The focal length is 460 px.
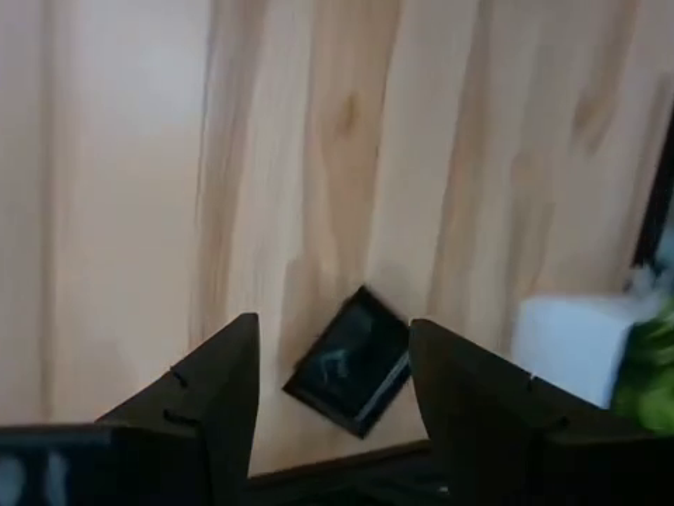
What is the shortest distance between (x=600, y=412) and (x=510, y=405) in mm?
12

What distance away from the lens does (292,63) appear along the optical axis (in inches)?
7.47

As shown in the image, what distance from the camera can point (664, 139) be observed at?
33.0cm

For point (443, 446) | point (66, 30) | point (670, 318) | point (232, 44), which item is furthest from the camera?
point (670, 318)

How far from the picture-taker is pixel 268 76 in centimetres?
18.6

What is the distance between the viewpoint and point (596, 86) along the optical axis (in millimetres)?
284

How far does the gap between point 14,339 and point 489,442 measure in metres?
0.172

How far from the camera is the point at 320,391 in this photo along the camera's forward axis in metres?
0.229

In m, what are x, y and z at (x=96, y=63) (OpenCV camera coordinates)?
(-0.086, -0.067, 0.155)

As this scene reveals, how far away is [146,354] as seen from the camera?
7.44 inches

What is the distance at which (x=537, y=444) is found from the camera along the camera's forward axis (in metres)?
0.062

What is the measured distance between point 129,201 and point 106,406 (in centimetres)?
8.9

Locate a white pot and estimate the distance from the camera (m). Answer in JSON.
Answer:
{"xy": [563, 350], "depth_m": 0.258}

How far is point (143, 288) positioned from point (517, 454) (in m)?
0.157

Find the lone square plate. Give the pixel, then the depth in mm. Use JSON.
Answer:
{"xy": [348, 361], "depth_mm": 231}

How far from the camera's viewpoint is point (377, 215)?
229 mm

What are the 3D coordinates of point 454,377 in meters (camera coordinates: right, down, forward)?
(0.021, 0.022, 0.084)

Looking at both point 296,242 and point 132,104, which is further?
point 296,242
